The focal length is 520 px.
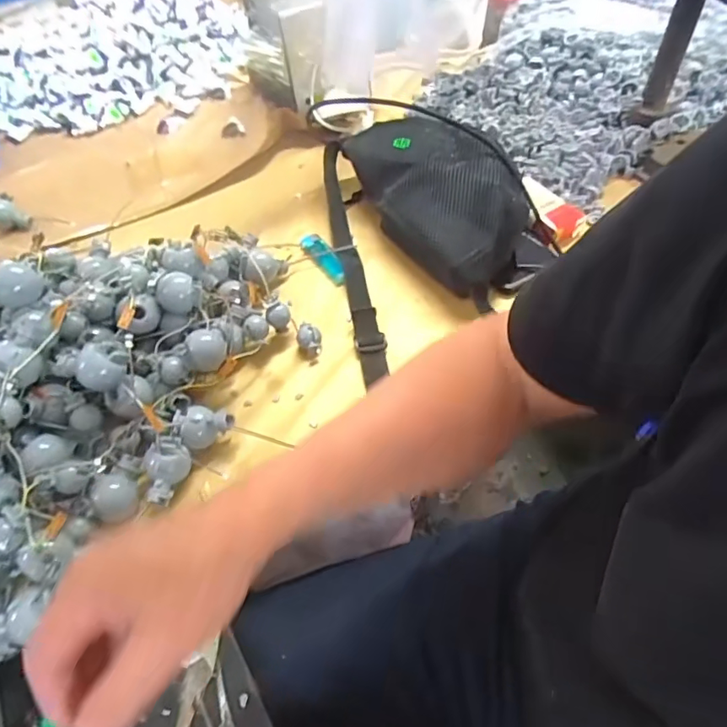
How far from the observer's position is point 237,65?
0.848 metres

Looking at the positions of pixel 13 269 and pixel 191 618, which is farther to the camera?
pixel 13 269

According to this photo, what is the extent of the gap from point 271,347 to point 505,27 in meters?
0.654

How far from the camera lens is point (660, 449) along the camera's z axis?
22.1 cm

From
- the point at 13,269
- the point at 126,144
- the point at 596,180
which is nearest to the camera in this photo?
the point at 13,269

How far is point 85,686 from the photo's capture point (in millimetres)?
256

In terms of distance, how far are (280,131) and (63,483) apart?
0.515 metres

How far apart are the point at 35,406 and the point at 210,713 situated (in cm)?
27.0

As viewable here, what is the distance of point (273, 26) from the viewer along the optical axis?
2.163 ft

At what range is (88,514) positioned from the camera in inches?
15.84

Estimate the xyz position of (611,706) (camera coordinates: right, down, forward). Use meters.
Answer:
(0.130, 0.179, 0.273)

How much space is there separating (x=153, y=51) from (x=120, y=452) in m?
0.692

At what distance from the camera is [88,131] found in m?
0.781

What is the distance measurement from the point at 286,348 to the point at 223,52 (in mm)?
627

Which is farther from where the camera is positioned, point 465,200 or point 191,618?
point 465,200

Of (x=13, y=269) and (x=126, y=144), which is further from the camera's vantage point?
(x=126, y=144)

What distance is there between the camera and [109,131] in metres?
0.784

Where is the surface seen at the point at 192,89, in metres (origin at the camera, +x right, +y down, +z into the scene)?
(-0.272, -0.436, 0.834)

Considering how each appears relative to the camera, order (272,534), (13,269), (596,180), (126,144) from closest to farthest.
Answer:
(272,534)
(13,269)
(596,180)
(126,144)

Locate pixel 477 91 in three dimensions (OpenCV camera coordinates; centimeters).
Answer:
(16.4, -39.0, 74.9)

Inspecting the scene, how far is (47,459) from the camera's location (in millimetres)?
397

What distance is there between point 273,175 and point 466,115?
0.940ft

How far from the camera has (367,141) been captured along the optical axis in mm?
635
